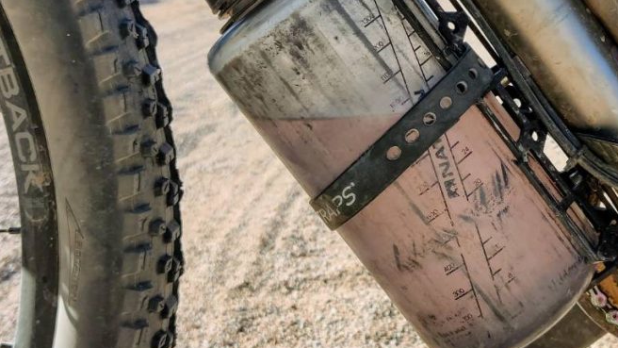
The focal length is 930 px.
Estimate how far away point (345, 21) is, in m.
0.341
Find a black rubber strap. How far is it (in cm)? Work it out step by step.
Pixel: (405, 141)
Edge pixels: (322, 219), (486, 66)
Size in pixels = √((486 - 322)² + (219 - 66)²) = 224 px
Real size ≈ 8.4 cm
Depth = focal length × real size / size in pixels = 930 × 8.4 / 224 = 34.9 cm
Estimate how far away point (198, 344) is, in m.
0.631
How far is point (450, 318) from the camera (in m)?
0.363
